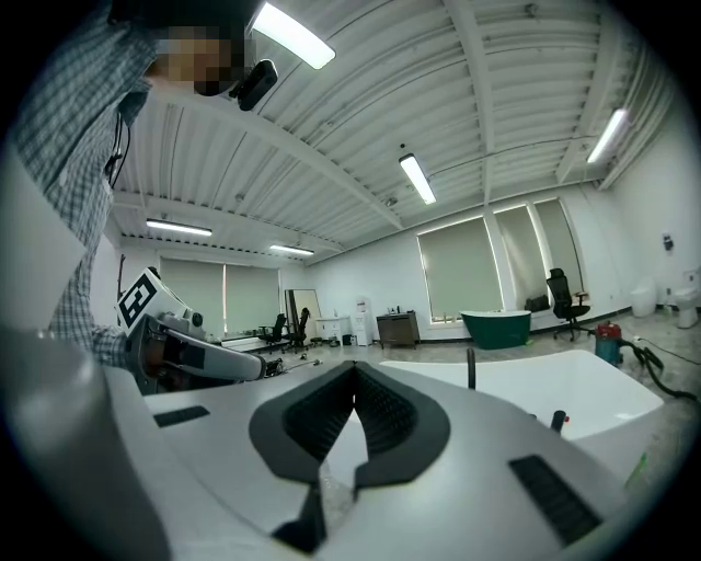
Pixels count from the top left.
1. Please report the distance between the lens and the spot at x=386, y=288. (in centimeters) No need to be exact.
433cm
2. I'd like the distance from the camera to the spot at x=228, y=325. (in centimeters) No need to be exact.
392cm
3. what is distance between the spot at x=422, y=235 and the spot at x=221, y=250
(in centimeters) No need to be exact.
553cm
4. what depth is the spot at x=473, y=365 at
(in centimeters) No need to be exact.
42cm
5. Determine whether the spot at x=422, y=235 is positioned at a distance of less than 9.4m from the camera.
yes
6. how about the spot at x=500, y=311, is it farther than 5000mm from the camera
no
